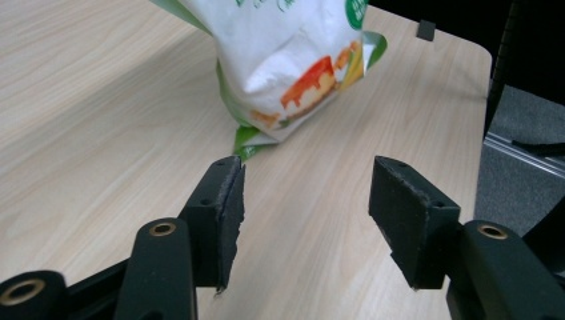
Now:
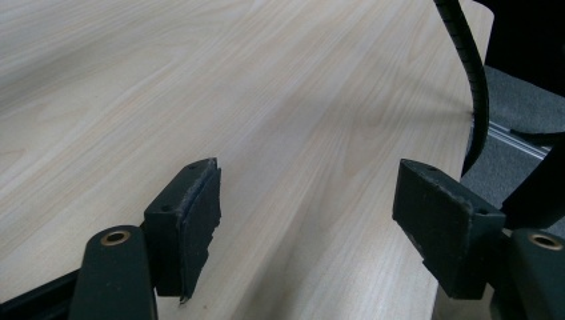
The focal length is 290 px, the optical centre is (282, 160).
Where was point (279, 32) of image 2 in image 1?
hidden
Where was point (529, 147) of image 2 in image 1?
[533, 158]
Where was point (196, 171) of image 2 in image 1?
on the gripper
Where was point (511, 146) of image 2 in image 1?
[513, 157]
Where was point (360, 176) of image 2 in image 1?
[358, 276]
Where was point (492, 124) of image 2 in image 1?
[493, 136]
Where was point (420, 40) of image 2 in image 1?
[417, 94]
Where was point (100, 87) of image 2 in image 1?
[76, 183]
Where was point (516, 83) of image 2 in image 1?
[515, 91]
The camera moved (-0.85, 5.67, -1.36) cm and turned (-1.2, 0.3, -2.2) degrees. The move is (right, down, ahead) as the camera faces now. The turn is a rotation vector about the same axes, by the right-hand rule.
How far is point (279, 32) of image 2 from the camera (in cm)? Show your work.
In image 1: hidden, so can't triangulate
Depth ≈ 26.8 cm
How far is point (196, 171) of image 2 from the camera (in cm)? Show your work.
In image 1: it moves with the camera, so can't triangulate
Depth ≈ 9.1 cm
